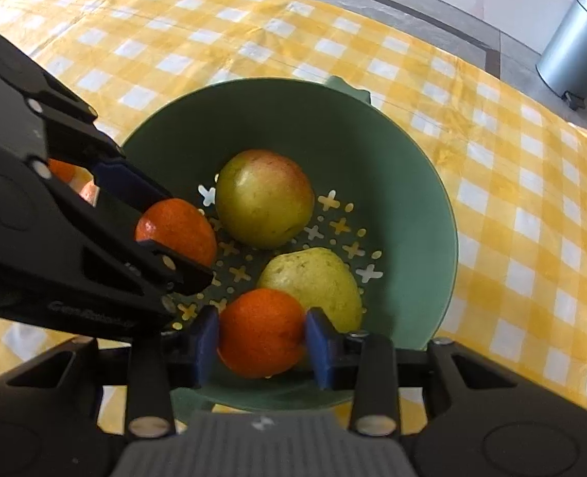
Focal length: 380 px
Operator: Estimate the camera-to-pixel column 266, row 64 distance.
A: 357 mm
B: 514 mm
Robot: A: 357 mm
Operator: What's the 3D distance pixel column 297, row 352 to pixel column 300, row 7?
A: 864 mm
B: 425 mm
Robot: B: 425 mm
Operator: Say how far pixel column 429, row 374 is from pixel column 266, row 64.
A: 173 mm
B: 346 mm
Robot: B: 346 mm
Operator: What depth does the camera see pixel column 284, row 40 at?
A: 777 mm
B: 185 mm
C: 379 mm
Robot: C: 379 mm
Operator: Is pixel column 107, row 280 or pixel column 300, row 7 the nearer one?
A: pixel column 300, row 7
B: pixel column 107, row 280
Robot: B: pixel column 107, row 280
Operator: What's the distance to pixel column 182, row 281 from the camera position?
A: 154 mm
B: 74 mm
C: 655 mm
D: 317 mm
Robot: A: 154 mm
